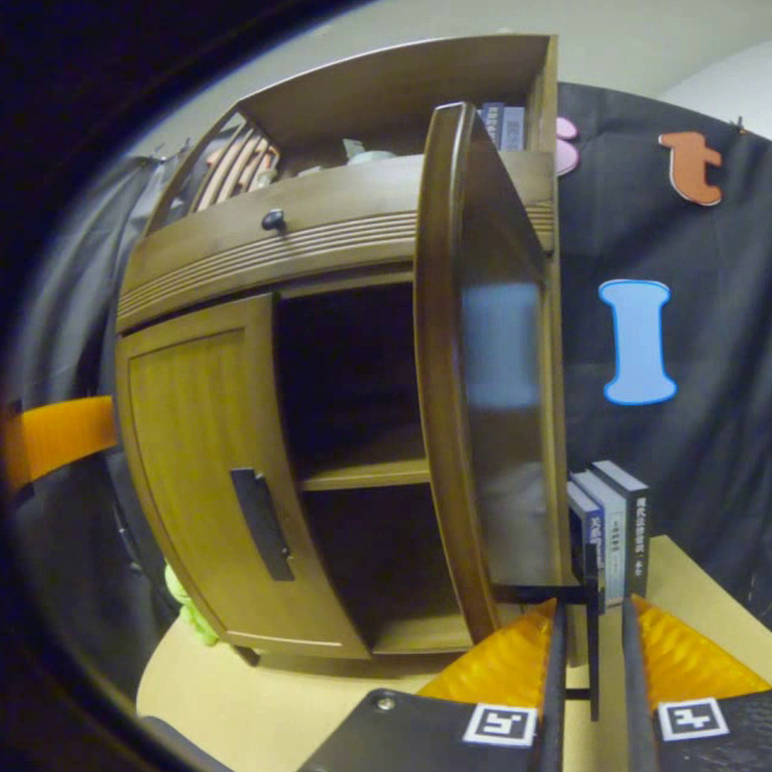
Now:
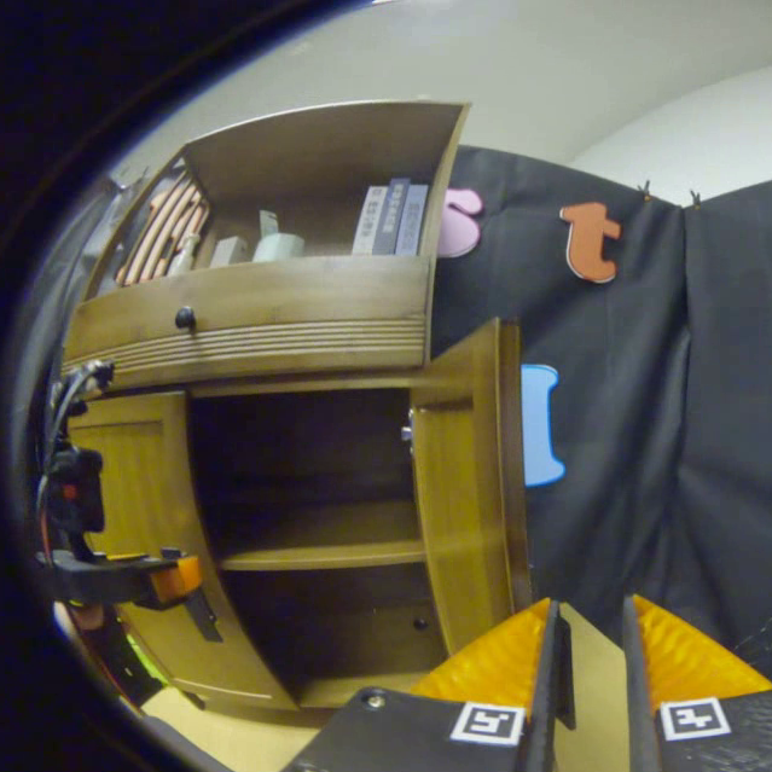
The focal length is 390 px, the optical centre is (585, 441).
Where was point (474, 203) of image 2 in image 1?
[568, 129]
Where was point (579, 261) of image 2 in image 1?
[683, 184]
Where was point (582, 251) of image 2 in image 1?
[686, 175]
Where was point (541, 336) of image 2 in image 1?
[650, 251]
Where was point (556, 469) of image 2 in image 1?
[666, 387]
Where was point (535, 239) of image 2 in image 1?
[636, 162]
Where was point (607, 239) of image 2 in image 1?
[709, 166]
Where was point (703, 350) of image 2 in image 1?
out of view
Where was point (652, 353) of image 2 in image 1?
[764, 278]
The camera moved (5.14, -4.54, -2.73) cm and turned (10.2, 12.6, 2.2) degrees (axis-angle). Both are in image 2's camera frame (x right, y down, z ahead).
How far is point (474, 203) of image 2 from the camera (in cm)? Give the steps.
In image 1: (568, 129)
Lens distortion: too large to triangulate
Estimated depth ≈ 78.5 cm
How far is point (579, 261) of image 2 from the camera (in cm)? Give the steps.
In image 1: (683, 184)
Lens distortion: too large to triangulate
Estimated depth ≈ 88.9 cm
